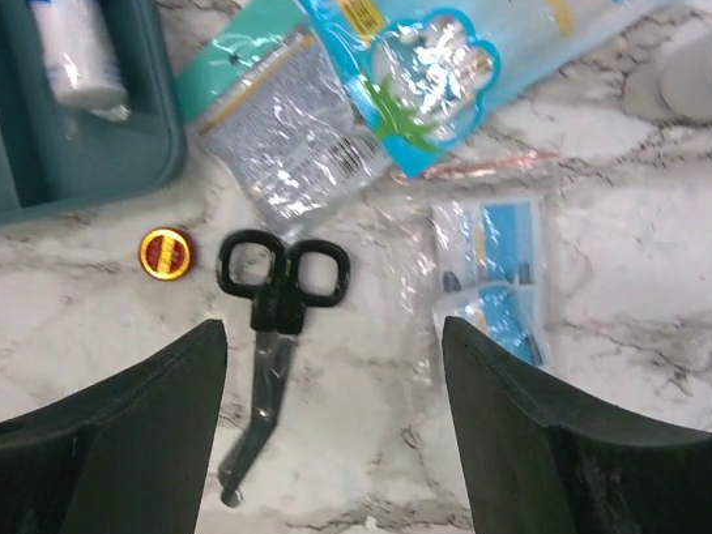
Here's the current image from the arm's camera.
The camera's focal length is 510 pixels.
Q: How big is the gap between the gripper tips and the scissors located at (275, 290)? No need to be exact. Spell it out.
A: Four inches
